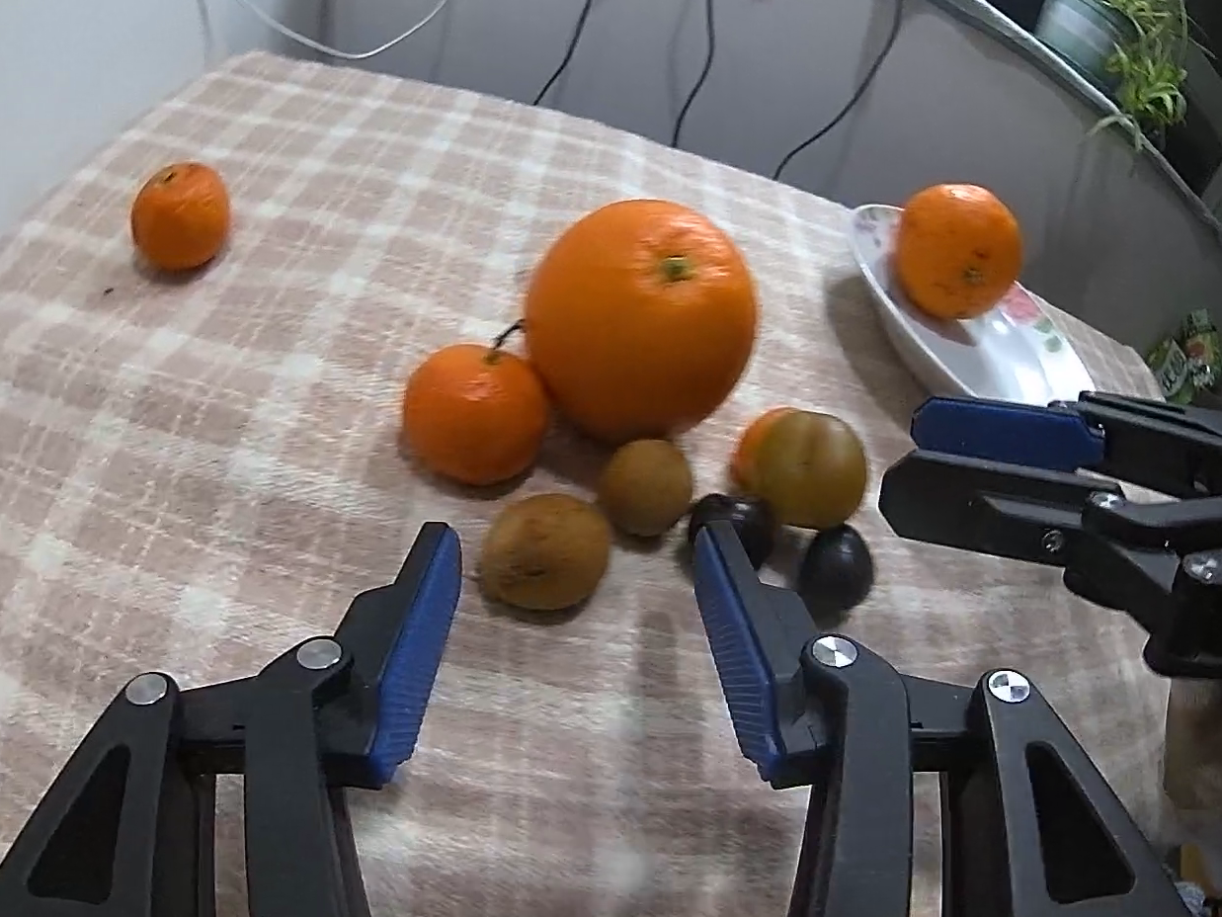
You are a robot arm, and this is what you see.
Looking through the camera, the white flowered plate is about 28.8 centimetres away.
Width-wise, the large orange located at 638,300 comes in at 5.8 centimetres.
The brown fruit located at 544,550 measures 2.8 centimetres across.
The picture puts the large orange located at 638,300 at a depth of 13.5 centimetres.
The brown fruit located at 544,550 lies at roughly 12.8 centimetres from the camera.
